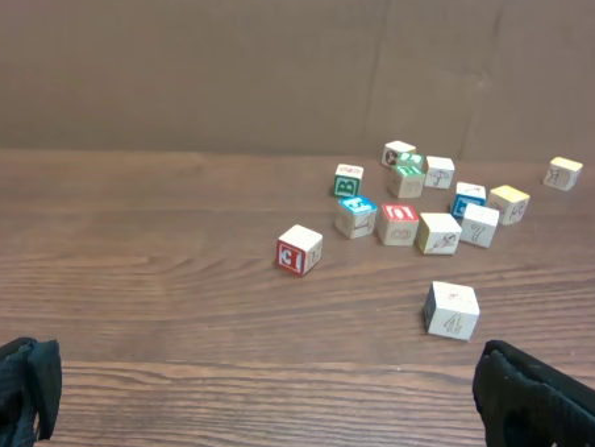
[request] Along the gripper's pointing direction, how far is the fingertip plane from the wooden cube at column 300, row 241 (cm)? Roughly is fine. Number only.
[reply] 26
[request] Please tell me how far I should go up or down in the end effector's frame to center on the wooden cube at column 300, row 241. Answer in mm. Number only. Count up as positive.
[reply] -117
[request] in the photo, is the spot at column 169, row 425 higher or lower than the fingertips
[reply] lower
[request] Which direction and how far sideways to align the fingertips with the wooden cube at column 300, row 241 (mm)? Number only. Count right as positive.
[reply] 43
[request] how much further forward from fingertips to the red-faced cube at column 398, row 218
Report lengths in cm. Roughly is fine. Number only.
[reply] 30
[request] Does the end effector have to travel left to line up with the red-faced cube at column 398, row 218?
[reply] no
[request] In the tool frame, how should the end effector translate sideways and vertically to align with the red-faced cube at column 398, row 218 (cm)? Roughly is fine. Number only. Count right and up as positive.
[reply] 14, -12
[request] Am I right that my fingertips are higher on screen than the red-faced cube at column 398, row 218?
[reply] no
